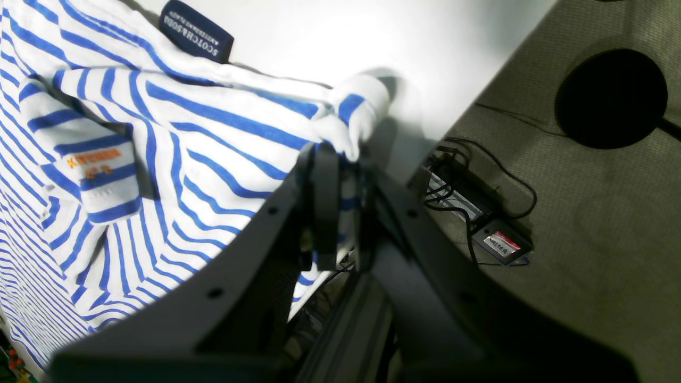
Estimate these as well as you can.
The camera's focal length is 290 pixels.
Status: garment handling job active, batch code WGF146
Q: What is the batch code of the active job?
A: The batch code is WGF146.
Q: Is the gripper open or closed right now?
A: The gripper is closed, pinching a bit of fabric at its tips.
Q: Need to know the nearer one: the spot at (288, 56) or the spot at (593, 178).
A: The spot at (288, 56).
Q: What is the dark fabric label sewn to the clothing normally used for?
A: It is normally used to show the brand of the clothing.
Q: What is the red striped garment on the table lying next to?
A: The striped garment is blue and white rather than red, and it lies on a white surface beside the table's edge.
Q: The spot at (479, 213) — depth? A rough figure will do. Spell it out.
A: Eight hundred eleven millimetres.
